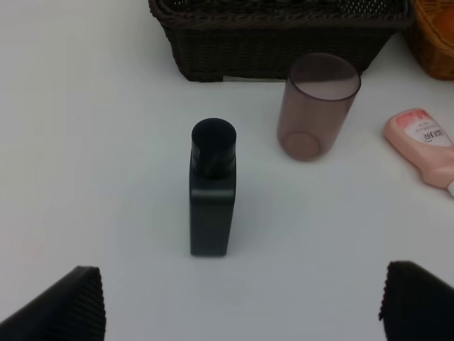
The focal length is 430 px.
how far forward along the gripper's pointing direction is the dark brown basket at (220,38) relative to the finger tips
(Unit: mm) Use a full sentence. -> The approach depth from the fingertips to the dark brown basket at (220,38) is about 383 millimeters.
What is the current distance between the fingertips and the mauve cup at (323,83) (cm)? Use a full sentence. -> The separation between the fingertips and the mauve cup at (323,83) measures 32.6 centimeters.
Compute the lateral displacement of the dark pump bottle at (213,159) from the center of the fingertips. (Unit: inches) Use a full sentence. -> The left/right displacement of the dark pump bottle at (213,159) relative to the tool tip is 0.5 inches to the left.
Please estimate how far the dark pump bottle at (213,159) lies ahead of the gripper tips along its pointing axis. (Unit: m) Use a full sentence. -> Along where the gripper points, the separation between its tips and the dark pump bottle at (213,159) is 0.158 meters.
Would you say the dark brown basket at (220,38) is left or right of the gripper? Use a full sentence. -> The lateral correction needed for the dark brown basket at (220,38) is to the left.
